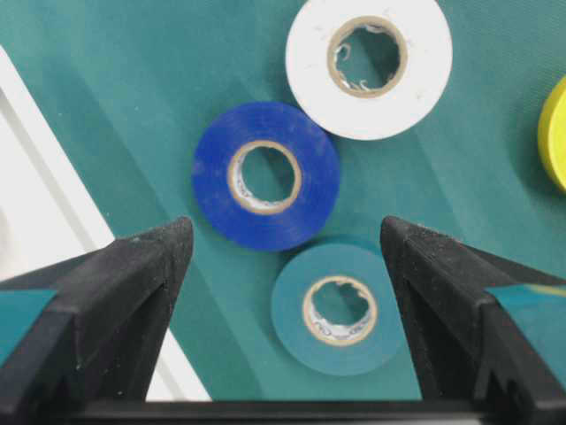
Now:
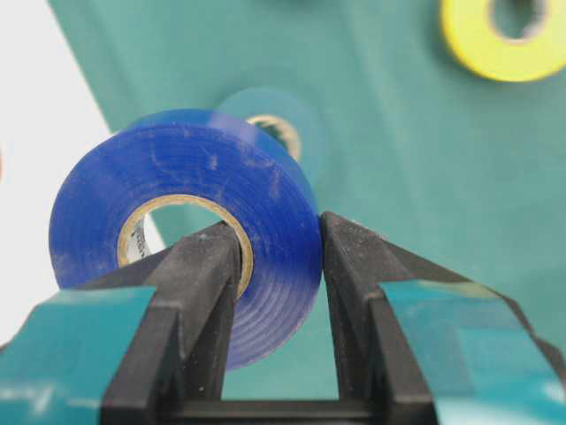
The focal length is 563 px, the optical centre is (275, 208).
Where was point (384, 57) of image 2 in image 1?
[462, 194]
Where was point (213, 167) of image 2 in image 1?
moved
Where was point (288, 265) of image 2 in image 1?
moved
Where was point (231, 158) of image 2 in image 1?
moved
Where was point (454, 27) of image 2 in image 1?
[545, 160]
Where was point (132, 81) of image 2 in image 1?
hidden
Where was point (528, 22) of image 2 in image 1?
out of view
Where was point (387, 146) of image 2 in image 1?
hidden
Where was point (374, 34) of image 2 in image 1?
[448, 170]
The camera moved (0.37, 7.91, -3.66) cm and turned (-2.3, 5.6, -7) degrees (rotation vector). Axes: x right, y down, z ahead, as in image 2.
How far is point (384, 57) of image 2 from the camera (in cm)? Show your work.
Match in image 1: (462, 194)
Lens distortion: small
With the camera's turn undone = (462, 194) rotated by (2.3, -5.6, 7) degrees = (405, 191)
Parallax in y = 191 - 57 = 134 px
Pixels from centre = 191 - 208 = -17 px
Depth = (focal length * move down - pixels from centre * move ahead) / parallax = (563 * 7.91 - (-17) * (-3.66)) / 134 = (4453.33 - 62.22) / 134 = 4391.11 / 134 = 32.8 cm
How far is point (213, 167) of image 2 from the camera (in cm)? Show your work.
Match in image 1: it moved, so can't triangulate
Depth by eye ≈ 13.1 cm
